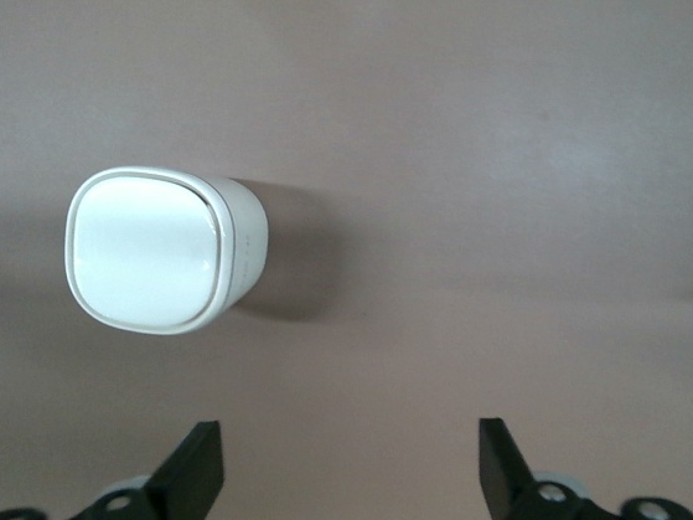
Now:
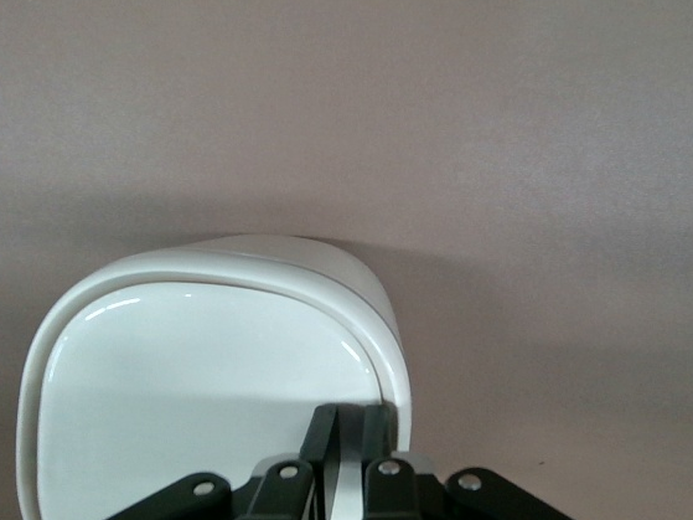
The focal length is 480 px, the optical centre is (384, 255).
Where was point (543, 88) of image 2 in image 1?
[353, 88]
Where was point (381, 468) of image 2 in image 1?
on the gripper
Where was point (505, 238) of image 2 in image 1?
[336, 177]
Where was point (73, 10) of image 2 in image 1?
[91, 51]
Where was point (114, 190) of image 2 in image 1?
[115, 152]
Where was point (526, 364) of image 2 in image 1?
[352, 252]
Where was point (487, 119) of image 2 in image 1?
[322, 107]
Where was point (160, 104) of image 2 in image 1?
[139, 103]
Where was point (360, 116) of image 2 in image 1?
[250, 107]
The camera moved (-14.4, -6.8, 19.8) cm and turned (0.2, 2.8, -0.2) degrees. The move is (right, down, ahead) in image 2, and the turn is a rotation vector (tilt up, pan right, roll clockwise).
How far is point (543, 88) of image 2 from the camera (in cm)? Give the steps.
Match in image 1: (353, 88)
Lens distortion: small
Without the rotation = (353, 88) rotated by (-0.2, -2.8, 0.2) degrees = (330, 89)
Parallax in x = 330 - 543 = -213 px
Pixels from centre = 330 - 384 = -54 px
Depth = (focal length × move right - pixels from centre × move ahead) / parallax = (480 × (-14.4) - (-54) × 19.8) / (-213) = (-6912 - (-1069.2)) / (-213) = -5842.8 / (-213) = 27.4 cm
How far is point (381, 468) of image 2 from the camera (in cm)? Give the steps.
Match in image 1: it moves with the camera, so can't triangulate
Depth ≈ 10.9 cm
